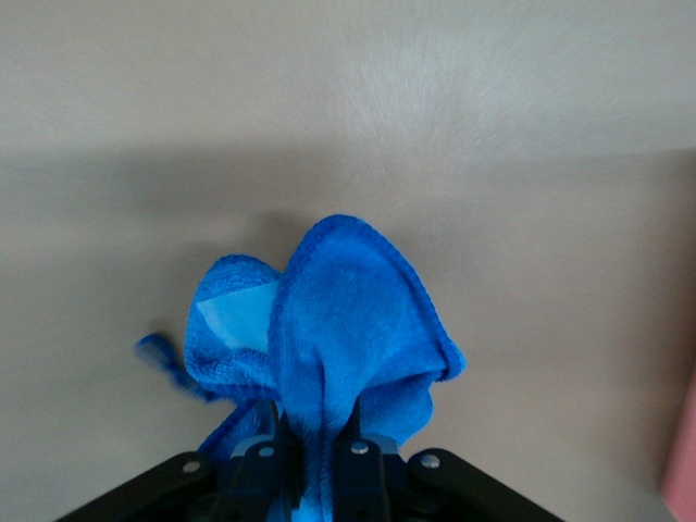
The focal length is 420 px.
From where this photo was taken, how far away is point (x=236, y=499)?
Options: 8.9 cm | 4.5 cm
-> 8.9 cm
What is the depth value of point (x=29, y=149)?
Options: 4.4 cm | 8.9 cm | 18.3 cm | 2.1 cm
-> 18.3 cm
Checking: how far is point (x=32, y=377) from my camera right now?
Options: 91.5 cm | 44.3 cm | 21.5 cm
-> 21.5 cm
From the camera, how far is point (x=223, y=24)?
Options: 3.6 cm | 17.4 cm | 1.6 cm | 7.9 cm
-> 17.4 cm
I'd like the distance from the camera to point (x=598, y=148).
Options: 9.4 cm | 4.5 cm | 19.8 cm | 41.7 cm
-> 19.8 cm
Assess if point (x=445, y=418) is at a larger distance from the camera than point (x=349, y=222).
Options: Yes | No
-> Yes
